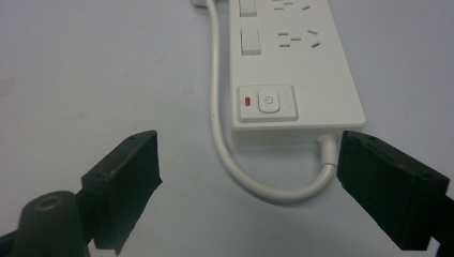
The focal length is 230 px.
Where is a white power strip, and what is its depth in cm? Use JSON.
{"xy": [296, 99], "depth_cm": 15.2}
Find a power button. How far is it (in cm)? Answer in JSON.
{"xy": [269, 96], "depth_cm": 15.1}
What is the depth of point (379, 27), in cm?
21.0
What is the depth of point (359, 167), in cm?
8.4
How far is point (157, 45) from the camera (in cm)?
22.1
